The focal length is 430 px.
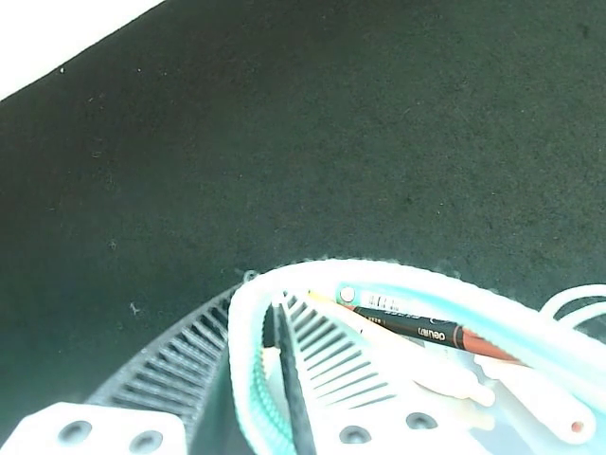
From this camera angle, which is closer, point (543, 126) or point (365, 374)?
point (365, 374)

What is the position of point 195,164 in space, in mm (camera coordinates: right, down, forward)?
(-77, -43, 309)

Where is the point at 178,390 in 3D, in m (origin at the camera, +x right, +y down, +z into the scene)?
(-0.026, 0.035, 0.091)

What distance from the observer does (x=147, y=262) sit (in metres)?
0.30

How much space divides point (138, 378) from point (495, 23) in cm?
31.0

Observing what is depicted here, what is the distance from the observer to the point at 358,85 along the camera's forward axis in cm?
29.9

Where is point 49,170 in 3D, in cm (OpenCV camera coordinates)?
(-19.2, -4.1, 32.7)

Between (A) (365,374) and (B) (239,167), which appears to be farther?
(B) (239,167)

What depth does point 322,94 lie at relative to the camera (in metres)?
0.30

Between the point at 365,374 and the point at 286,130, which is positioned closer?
the point at 365,374

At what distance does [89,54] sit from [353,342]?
0.34 m

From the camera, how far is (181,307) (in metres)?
0.29

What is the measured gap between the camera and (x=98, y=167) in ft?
1.05

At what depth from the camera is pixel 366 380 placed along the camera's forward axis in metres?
0.09

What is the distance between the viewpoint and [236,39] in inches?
12.60

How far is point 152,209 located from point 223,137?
7.3 cm

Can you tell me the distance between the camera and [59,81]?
0.34 meters

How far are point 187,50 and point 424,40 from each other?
173mm

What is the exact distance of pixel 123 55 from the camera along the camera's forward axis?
0.33 meters

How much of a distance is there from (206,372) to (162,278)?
215 millimetres

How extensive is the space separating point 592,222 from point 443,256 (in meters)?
0.09
